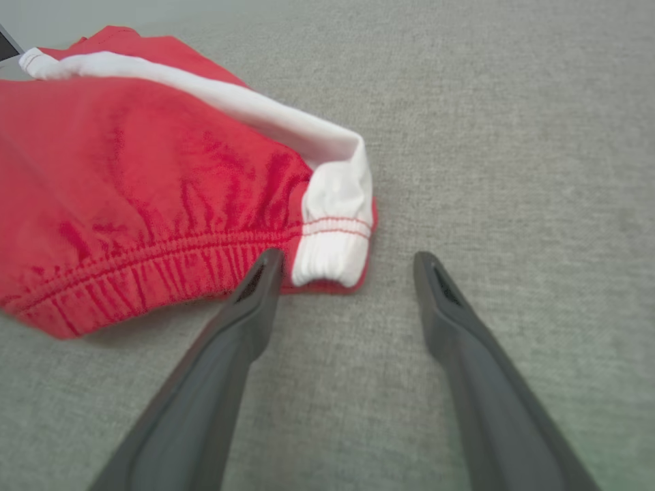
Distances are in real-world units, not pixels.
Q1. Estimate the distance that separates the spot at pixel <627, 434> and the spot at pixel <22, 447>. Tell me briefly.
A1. Best guess: 0.162 metres.

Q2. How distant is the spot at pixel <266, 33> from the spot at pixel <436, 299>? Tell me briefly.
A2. Just about 0.234 metres.

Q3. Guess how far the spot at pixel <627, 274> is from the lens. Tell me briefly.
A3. It's about 0.081 metres away.

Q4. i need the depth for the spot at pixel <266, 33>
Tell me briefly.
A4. The camera is 0.234 metres from the spot at pixel <266, 33>.

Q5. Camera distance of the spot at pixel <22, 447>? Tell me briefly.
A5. It's about 0.102 metres away.

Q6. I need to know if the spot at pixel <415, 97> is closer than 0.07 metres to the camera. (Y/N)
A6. N.

